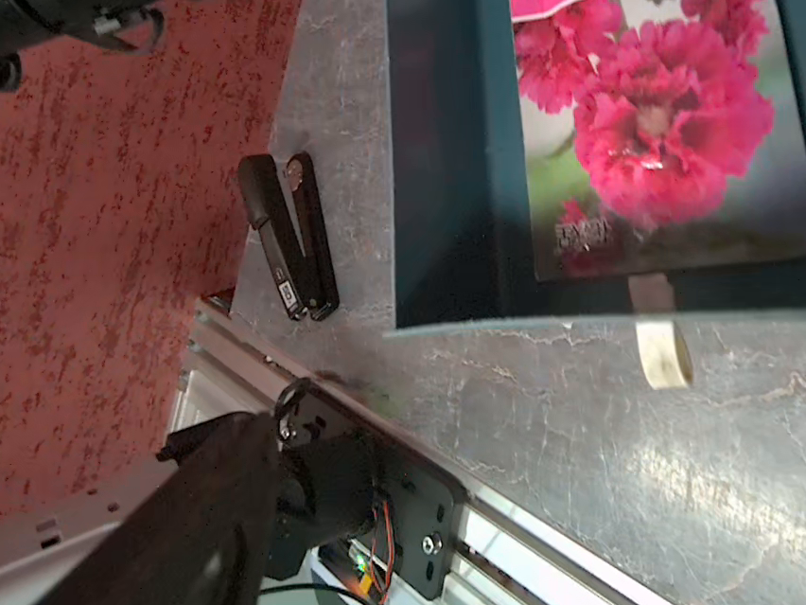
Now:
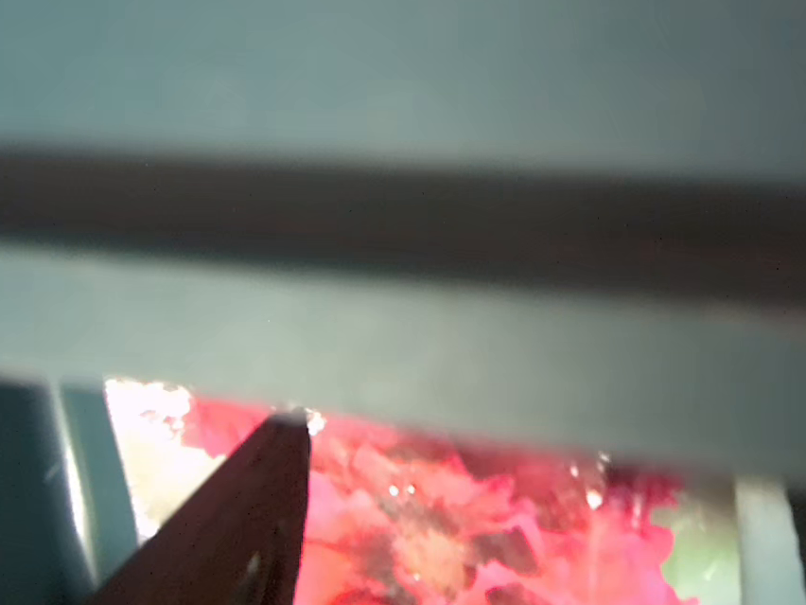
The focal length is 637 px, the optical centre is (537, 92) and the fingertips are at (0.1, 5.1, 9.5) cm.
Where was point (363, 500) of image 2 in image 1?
[623, 100]
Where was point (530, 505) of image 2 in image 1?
[694, 72]
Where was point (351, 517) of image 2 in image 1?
[617, 111]
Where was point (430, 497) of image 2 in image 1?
[651, 89]
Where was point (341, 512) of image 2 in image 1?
[613, 110]
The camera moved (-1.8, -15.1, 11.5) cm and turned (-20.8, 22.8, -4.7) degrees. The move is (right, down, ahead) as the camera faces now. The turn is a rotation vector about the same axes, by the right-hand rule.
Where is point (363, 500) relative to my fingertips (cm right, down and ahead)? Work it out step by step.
In image 1: (623, 100)
Lens distortion: small
Without the rotation = (623, 100) rotated by (20.8, -22.8, 4.7) degrees = (369, -150)
Shift in y = -150 - 500 = -650 px
Pixels from centre = -150 - 92 = -242 px
Depth = (focal length * move down - pixels from centre * move ahead) / shift = (637 * (-15.1) - (-242) * 11.5) / (-650) = (-9618.7 - (-2783)) / (-650) = -6835.7 / (-650) = 10.5 cm
Right of the camera ≈ -2.9 cm
Down from the camera ≈ 6.3 cm
From the fingertips = (right, down, depth) - fingertips = (-2.9, 6.3, 10.5) - (0.1, 5.1, 9.5) = (-3.0, 1.2, 1.0) cm
Is that point where the fingertips would close? maybe
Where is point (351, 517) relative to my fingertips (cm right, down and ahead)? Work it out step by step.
In image 1: (617, 111)
Lens distortion: small
Without the rotation = (617, 111) rotated by (20.8, -22.8, 4.7) degrees = (361, -139)
Shift in y = -139 - 517 = -656 px
Pixels from centre = -139 - 92 = -231 px
Depth = (focal length * move down - pixels from centre * move ahead) / shift = (637 * (-15.1) - (-231) * 11.5) / (-656) = (-9618.7 - (-2656.5)) / (-656) = -6962.2 / (-656) = 10.6 cm
Right of the camera ≈ -3.1 cm
Down from the camera ≈ 6.6 cm
From the fingertips = (right, down, depth) - fingertips = (-3.1, 6.6, 10.6) - (0.1, 5.1, 9.5) = (-3.2, 1.5, 1.1) cm
Is that point where the fingertips would close? no
